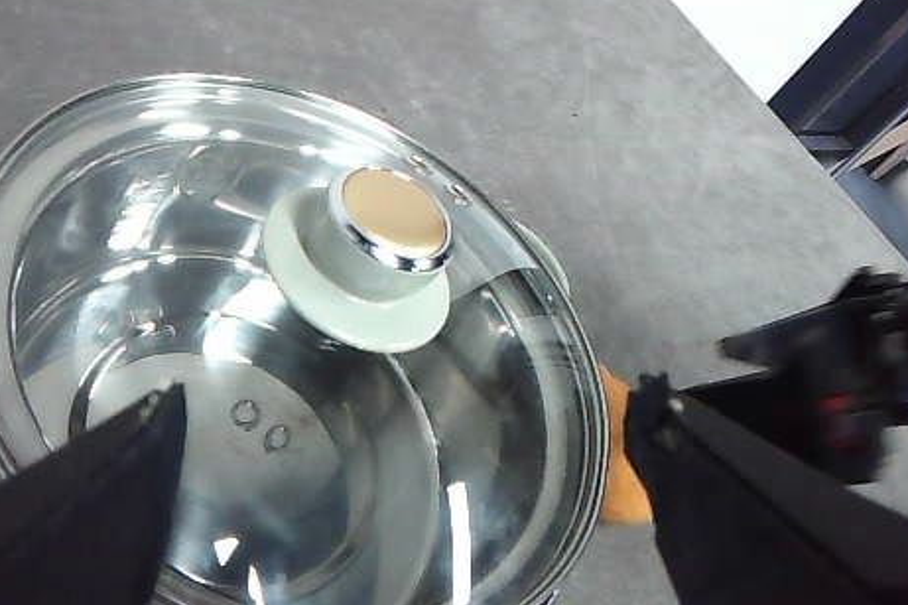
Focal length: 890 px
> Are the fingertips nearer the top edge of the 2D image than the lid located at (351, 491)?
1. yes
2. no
1.
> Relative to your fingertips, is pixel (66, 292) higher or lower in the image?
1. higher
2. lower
1.
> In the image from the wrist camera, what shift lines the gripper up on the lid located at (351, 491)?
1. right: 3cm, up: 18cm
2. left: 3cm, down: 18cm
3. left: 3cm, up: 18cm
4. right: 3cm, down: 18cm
2.
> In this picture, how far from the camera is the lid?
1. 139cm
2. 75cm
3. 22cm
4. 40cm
4.
